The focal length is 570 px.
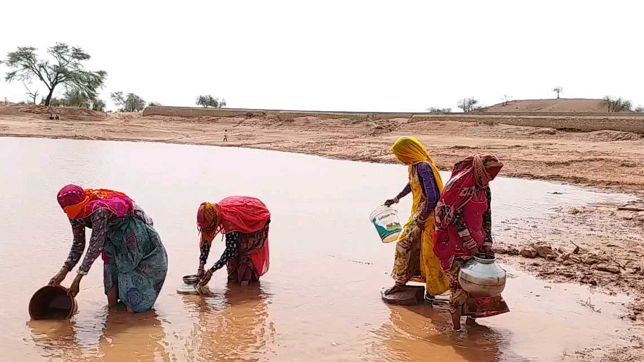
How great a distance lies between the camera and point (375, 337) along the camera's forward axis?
4.28 meters

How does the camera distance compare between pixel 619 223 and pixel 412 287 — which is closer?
pixel 412 287

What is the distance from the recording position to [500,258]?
641 cm

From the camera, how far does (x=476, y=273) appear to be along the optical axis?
403cm

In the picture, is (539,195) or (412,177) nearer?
(412,177)

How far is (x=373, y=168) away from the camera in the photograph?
17.3m

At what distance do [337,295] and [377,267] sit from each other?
3.52ft

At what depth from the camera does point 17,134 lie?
27800 mm

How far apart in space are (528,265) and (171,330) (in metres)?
3.80

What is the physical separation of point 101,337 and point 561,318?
356 cm

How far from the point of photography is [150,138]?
2935 cm

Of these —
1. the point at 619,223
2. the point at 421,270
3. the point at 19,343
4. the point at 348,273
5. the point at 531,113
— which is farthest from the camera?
the point at 531,113

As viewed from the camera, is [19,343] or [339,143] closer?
[19,343]

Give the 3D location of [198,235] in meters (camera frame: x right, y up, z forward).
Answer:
(-1.65, -0.72, 7.58)

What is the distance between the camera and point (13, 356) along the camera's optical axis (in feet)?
12.4

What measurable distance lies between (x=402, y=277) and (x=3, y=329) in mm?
3149

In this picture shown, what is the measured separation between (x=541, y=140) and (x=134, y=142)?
18508mm

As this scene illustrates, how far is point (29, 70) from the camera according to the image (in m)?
44.2

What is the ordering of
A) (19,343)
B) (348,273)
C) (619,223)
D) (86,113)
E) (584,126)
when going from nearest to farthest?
(19,343) < (348,273) < (619,223) < (584,126) < (86,113)

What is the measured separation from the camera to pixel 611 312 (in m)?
4.77

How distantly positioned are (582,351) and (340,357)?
169 cm

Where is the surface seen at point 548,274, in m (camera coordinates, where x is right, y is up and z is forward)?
(2.28, -0.94, 5.82)

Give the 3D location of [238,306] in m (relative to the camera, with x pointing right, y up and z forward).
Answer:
(-0.71, -1.06, 4.85)
